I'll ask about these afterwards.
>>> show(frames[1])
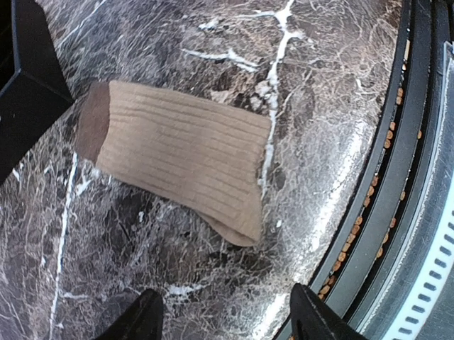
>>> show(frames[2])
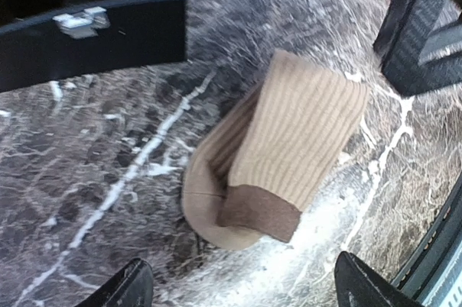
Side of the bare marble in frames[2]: left.
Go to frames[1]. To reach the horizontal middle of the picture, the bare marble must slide right.
